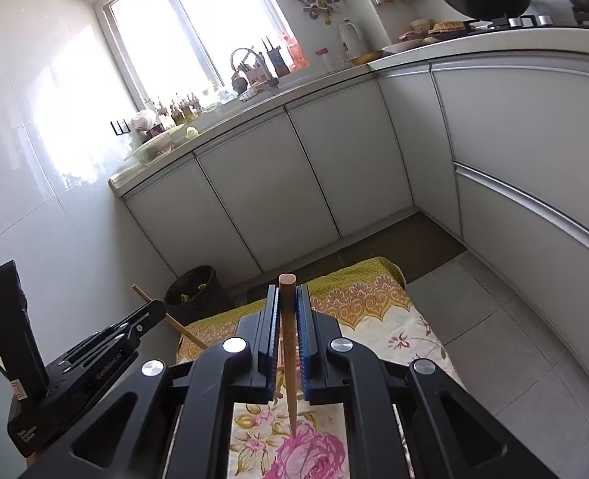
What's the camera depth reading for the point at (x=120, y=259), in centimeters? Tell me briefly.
The point at (x=120, y=259) has a depth from the camera of 86.8 cm.

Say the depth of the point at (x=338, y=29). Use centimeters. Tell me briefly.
The range from the camera to the point at (x=338, y=29) is 118.8 cm.

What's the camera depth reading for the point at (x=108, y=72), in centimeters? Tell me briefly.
Along the camera's viewing axis, the point at (x=108, y=72) is 110.5 cm out.

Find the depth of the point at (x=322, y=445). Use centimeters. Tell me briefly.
In camera coordinates, the point at (x=322, y=445) has a depth of 34.8 cm.

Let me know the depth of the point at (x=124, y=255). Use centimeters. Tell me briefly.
The range from the camera to the point at (x=124, y=255) is 90.1 cm.

